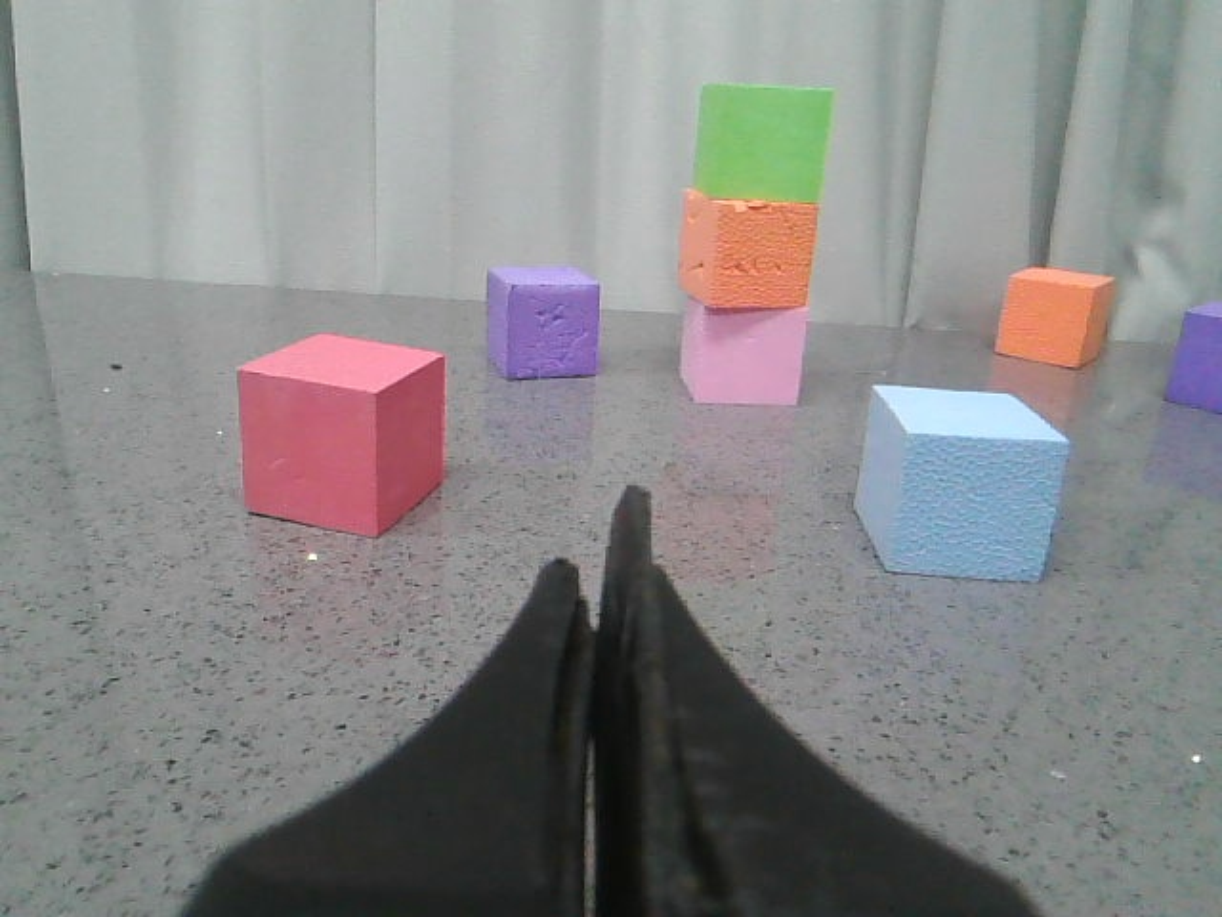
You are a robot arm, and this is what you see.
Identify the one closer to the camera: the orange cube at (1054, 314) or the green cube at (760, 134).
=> The green cube
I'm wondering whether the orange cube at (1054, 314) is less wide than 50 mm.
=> Nope
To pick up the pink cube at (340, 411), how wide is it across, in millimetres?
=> 80 mm
